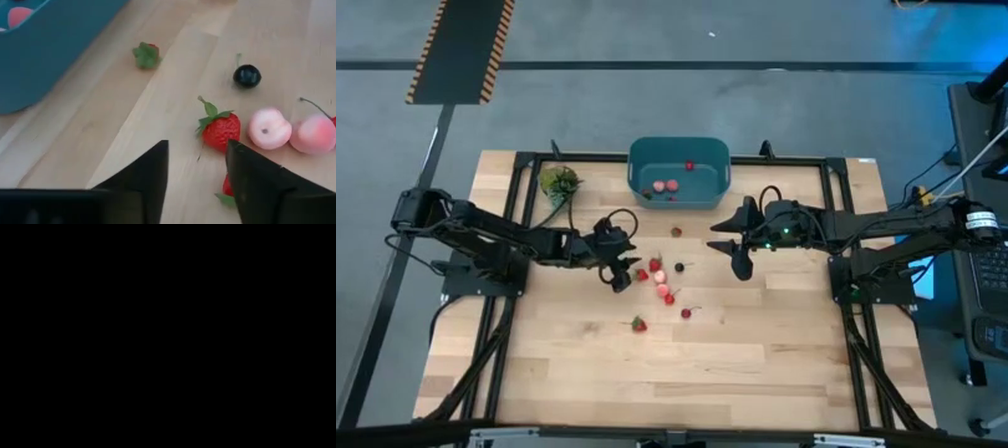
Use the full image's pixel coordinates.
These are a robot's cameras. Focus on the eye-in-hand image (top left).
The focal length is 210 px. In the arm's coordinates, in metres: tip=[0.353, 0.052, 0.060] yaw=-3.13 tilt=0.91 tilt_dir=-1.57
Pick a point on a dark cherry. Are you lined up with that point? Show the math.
Dark cherry: pixel (247, 76)
Spot straight below the gripper: (189, 184)
Gap right in the image: about 0.055 m
Gap up in the image: about 0.092 m
Image right, in the arm's axes = (cos(yaw), sin(yaw)) = (cos(-3.13), sin(-3.13)) = (-1.000, -0.012)
Image up, in the arm's axes = (-sin(yaw), cos(yaw)) = (0.012, -1.000)
Move = gap right * image right + gap up * image up = 0.055 * (-1.000, -0.012) + 0.092 * (0.012, -1.000) = (-0.054, -0.093) m
Goal = tip + move = (0.353, 0.052) + (-0.054, -0.093) = (0.299, -0.041) m
Length of the move = sqrt((-0.054)^2 + (-0.093)^2) = 0.108 m
Lined up (within 0.02 m)? 0.108 >= 0.02, so no
